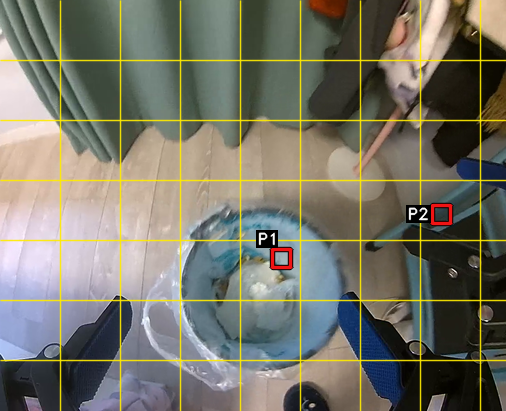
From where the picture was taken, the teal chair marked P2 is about 46 cm away.
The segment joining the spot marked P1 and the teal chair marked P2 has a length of 39 cm.
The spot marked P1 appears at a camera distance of 51 cm.
